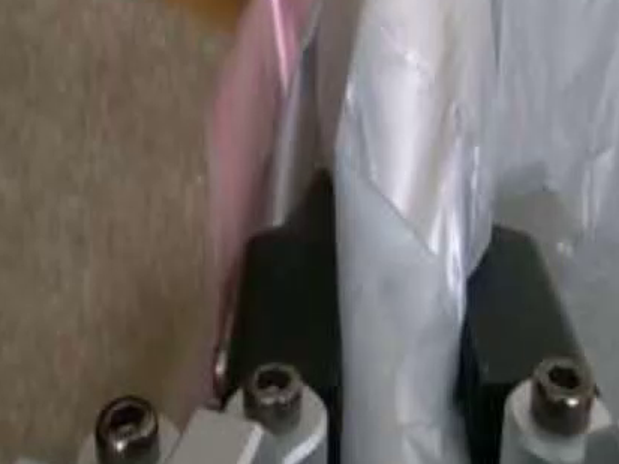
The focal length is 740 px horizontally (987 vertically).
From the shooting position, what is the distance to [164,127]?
46.4 cm

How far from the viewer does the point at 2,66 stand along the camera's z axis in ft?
1.38

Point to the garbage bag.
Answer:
(550, 59)

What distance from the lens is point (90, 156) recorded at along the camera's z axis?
1.427 feet

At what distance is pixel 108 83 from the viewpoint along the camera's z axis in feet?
1.49

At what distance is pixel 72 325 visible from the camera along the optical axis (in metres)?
0.40

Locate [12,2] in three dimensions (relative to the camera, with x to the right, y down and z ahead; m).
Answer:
(-0.177, -0.103, 0.433)

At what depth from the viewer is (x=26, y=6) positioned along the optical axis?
1.431 feet

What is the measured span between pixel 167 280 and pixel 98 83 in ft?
0.34

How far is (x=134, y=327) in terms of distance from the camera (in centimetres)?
41.4

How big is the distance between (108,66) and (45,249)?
9.9 cm

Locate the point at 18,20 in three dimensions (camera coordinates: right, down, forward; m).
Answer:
(-0.173, -0.095, 0.432)

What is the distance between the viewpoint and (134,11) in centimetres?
46.9
